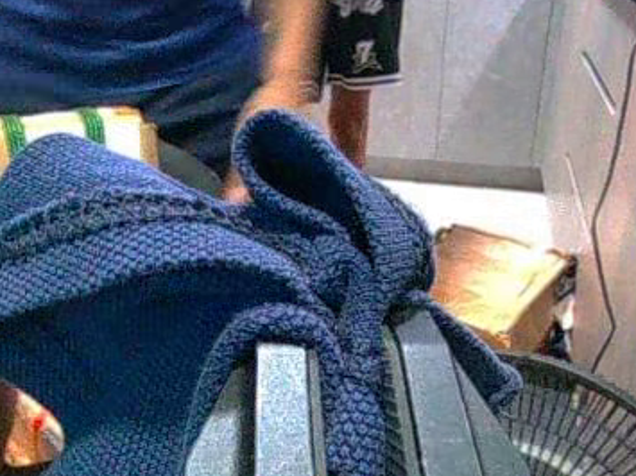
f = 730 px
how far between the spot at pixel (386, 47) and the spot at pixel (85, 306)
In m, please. 1.234m
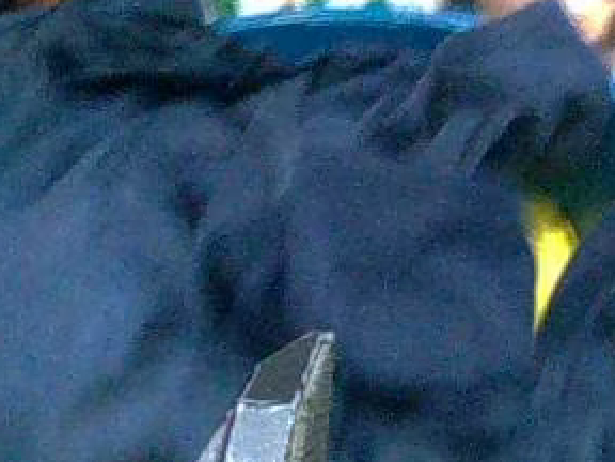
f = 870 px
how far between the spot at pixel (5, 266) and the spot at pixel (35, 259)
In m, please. 0.009m
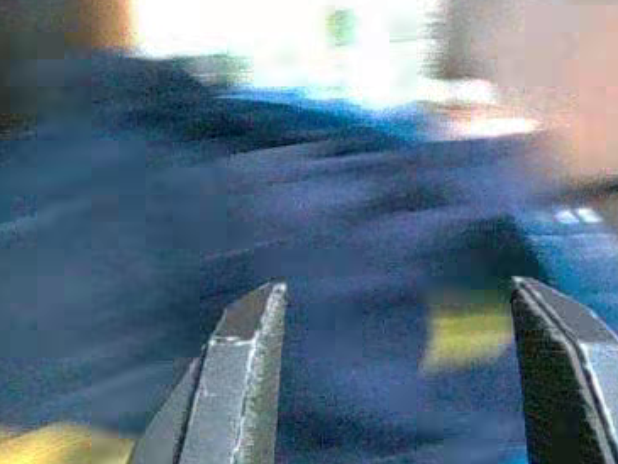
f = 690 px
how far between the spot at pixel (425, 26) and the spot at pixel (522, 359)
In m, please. 0.457m
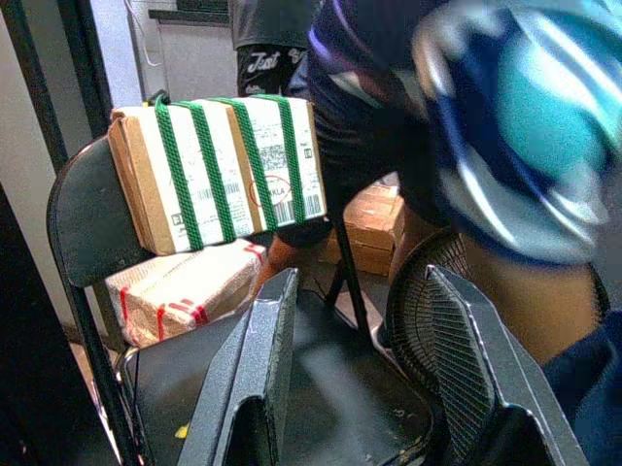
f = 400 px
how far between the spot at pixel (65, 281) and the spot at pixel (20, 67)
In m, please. 0.465m
